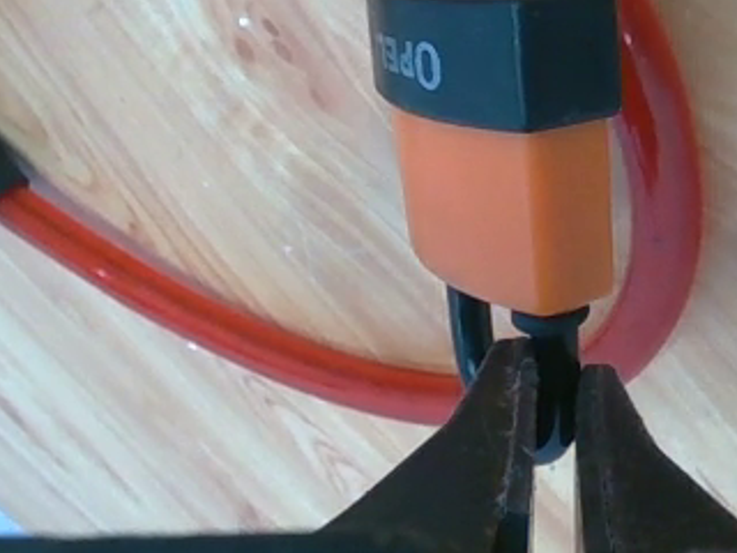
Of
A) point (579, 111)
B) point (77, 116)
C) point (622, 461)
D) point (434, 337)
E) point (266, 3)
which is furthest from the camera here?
point (77, 116)

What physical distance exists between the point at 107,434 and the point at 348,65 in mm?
255

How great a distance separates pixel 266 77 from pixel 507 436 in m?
0.131

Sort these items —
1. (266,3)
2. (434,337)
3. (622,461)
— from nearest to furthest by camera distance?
(622,461)
(266,3)
(434,337)

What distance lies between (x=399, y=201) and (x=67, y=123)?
104mm

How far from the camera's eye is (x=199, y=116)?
240mm

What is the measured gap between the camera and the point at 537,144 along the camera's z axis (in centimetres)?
11.8

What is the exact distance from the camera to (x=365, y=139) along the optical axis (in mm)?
211

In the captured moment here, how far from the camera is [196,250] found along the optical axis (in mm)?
279

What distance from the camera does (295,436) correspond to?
1.052 feet

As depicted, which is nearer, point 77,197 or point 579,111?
point 579,111

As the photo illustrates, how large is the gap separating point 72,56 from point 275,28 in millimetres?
70

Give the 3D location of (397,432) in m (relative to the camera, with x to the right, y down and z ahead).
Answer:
(0.009, 0.043, 0.283)

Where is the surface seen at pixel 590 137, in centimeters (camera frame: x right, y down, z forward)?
(2.7, -1.7, 12.0)

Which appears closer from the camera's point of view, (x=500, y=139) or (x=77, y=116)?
(x=500, y=139)

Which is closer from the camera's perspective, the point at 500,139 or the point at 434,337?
the point at 500,139

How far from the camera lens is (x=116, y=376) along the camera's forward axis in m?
0.369

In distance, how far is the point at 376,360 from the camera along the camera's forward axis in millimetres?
265

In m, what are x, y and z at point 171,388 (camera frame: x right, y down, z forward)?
(-0.063, 0.037, 0.350)

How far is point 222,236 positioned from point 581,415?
0.169 meters

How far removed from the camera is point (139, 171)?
0.892 feet

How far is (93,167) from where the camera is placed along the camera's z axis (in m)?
0.283

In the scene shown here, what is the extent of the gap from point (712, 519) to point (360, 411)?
18.5 centimetres
